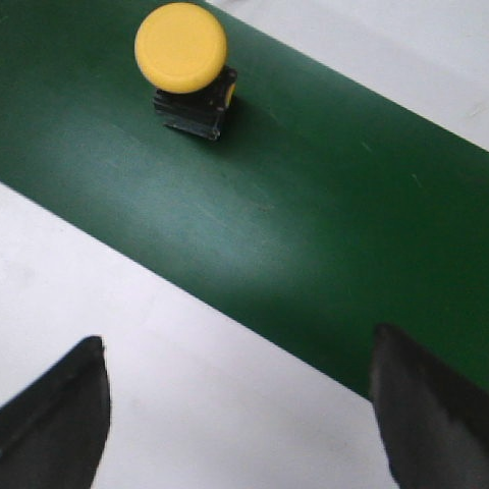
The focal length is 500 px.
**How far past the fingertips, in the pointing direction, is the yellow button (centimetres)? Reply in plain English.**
The forward distance from the fingertips along the gripper's axis to the yellow button is 11.4 cm.

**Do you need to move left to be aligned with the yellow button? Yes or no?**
yes

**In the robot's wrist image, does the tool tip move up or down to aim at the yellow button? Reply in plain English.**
In the gripper's camera frame, the direction toward the yellow button is up.

